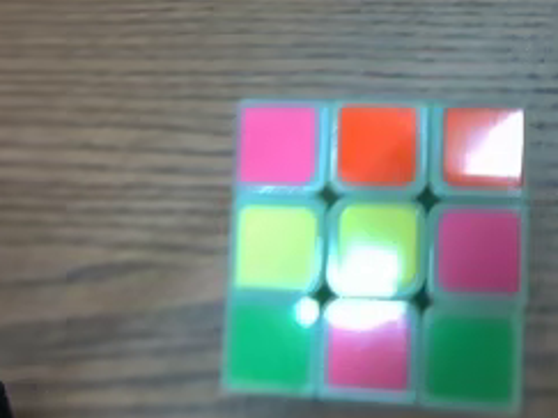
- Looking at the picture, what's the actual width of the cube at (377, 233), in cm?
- About 1.7 cm
